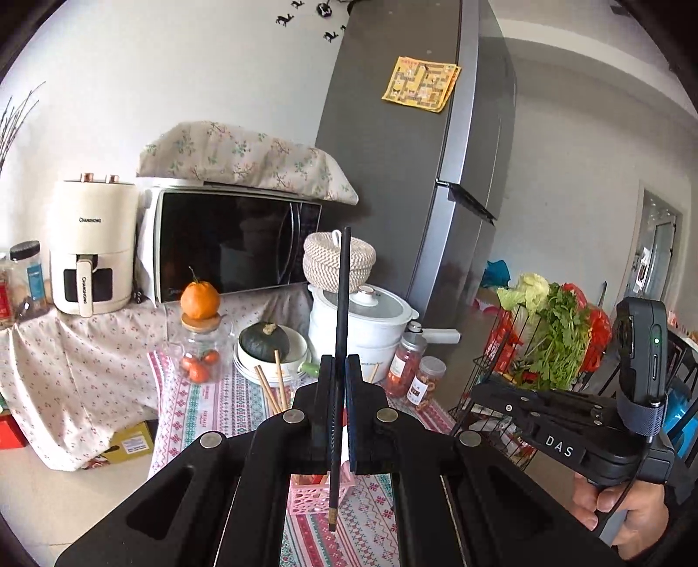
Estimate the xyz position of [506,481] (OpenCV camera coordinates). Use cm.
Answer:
(4.3, 4.8, 4.6)

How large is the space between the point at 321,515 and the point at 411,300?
66.5 centimetres

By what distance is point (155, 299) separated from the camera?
50.7 centimetres

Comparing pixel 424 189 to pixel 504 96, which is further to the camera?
pixel 504 96

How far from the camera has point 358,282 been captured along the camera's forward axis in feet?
2.041

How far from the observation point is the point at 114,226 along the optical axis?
412 mm

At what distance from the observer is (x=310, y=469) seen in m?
0.065

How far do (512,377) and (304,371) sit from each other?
504mm

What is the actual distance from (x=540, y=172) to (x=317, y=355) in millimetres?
3179

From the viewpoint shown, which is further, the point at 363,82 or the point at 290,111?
the point at 290,111

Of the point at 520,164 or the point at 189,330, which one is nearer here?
the point at 189,330

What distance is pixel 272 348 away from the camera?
0.526 metres

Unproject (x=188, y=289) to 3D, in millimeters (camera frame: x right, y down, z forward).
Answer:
(-295, -9, 458)

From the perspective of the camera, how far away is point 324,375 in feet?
0.334

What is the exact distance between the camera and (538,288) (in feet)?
1.510

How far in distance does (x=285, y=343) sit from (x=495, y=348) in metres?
0.518

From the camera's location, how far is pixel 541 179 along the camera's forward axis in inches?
85.81

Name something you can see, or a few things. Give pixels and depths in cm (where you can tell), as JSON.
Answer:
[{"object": "black chopstick", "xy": [343, 288]}, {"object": "fridge", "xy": [406, 175], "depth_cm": 77.1}, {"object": "pink lattice basket", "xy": [321, 497], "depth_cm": 27.2}]
